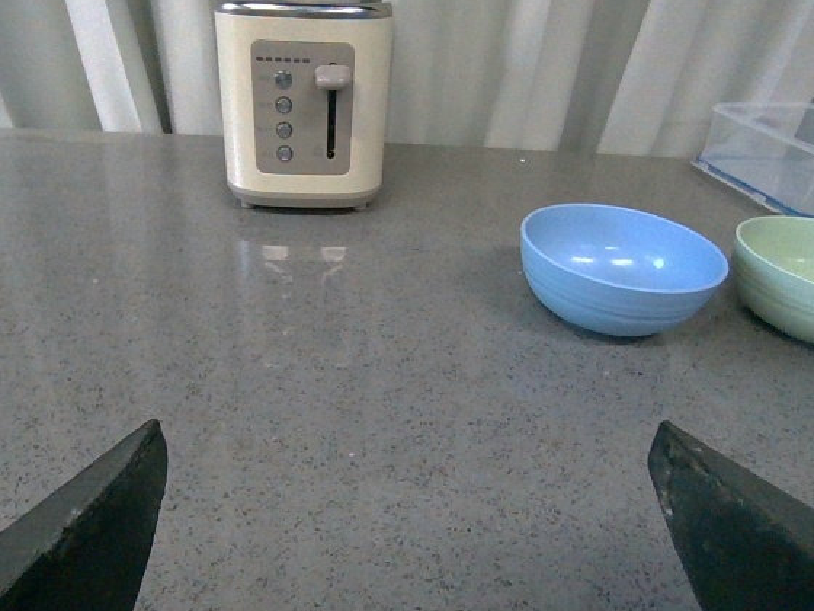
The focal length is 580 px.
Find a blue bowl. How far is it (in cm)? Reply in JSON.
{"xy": [621, 271], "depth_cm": 46.4}
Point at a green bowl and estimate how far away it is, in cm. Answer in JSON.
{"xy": [790, 303], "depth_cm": 39.2}
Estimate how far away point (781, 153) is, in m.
0.634
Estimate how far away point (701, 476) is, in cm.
8.7
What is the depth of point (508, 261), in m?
0.509
